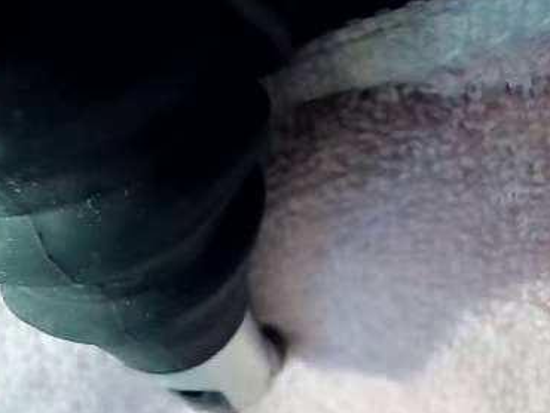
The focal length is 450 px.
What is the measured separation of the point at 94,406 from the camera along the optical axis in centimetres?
11.8

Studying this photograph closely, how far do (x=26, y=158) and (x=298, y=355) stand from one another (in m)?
0.078

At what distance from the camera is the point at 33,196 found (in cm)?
6.0

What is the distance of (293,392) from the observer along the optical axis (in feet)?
0.378

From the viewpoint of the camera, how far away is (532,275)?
0.084 m

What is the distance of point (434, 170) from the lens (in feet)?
0.269

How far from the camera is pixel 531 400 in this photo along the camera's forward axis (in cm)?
9.0

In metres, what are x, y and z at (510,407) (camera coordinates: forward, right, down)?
(0.092, 0.051, 0.044)

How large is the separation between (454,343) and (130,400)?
8.6 cm

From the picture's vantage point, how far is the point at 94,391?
0.384 ft

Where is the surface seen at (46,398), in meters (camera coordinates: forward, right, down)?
(0.117, -0.062, 0.052)

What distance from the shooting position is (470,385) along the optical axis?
0.313 feet

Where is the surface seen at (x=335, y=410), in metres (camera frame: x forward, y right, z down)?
(0.113, 0.016, 0.054)

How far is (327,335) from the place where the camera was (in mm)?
106
